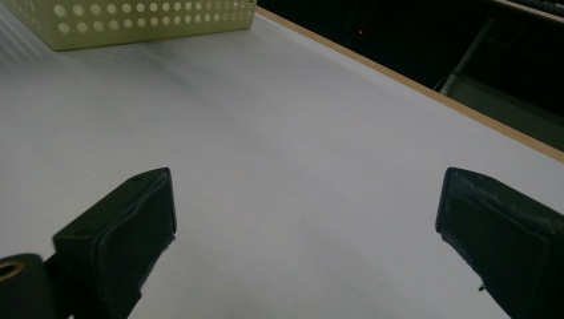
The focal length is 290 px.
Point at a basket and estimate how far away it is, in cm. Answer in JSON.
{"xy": [85, 23], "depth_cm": 28.0}
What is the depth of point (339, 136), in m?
0.28
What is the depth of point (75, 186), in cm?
17.1
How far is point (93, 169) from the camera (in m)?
0.18
